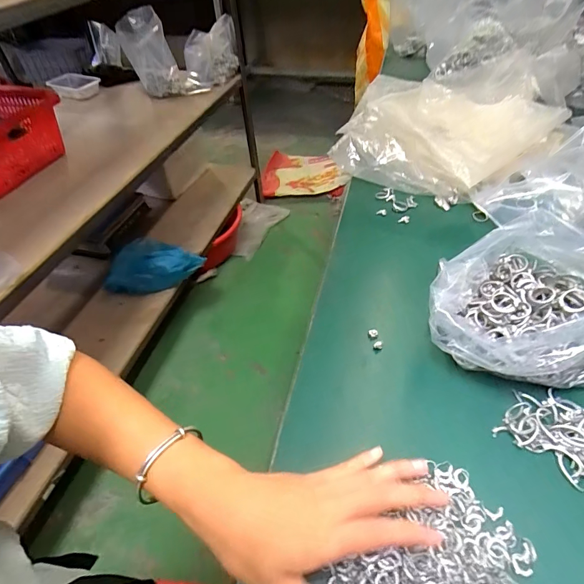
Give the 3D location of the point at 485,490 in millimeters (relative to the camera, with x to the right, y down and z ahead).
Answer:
(151, 155, 303)

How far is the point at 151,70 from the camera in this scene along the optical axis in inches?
51.83

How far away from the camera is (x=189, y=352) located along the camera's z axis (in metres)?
1.283

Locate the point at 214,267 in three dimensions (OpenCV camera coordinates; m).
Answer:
(-0.293, -0.091, 1.462)

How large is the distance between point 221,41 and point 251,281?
0.779 metres

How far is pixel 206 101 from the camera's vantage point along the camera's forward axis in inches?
46.67

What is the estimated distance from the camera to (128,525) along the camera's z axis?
966 millimetres

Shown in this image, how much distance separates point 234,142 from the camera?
218.6 cm

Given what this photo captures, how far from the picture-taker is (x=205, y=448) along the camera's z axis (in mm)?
302

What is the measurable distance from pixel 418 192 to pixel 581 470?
396 millimetres

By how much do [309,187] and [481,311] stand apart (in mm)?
1471

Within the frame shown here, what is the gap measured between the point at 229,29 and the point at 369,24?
45.0cm

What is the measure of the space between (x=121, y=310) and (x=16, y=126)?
542 mm

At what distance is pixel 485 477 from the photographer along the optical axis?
311 mm

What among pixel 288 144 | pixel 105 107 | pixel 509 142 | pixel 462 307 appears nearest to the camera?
pixel 462 307

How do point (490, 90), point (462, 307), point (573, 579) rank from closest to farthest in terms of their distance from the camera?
point (573, 579), point (462, 307), point (490, 90)

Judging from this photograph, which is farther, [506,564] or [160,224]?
[160,224]

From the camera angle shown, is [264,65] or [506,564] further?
[264,65]

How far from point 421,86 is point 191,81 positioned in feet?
2.440

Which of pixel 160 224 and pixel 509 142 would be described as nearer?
pixel 509 142

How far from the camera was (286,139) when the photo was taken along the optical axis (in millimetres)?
2121

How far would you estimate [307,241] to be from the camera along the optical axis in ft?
5.135

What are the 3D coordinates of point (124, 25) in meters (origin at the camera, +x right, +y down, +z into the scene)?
(-0.474, -0.752, 1.094)
